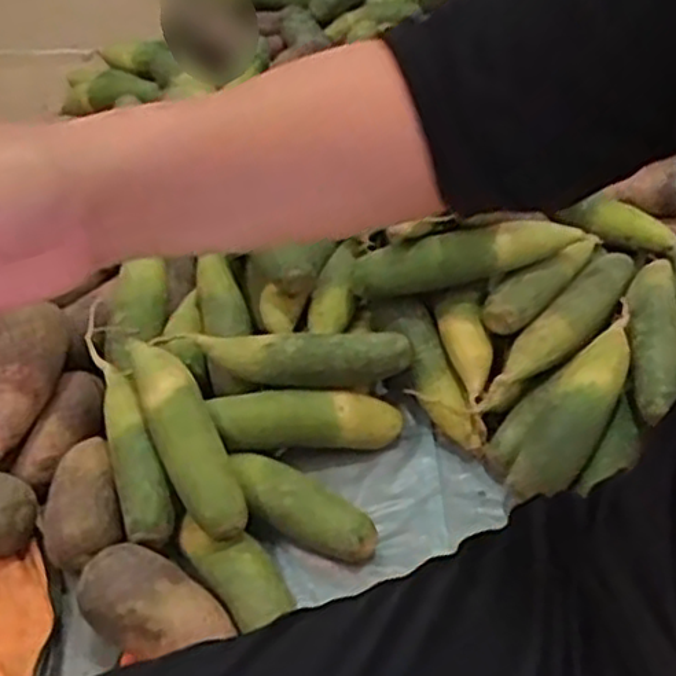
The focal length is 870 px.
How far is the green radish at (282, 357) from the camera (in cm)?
88.4
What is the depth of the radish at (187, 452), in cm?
81.0
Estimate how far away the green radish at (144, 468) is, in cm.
83.8
